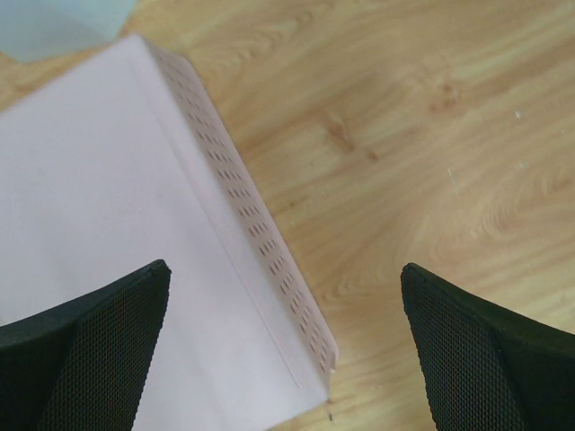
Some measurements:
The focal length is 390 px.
1. Please report the distance between the lens and the large container at x=33, y=29. In millimetres, please. A rough figure will do.
297
2. left or right for the large container at x=33, y=29
left
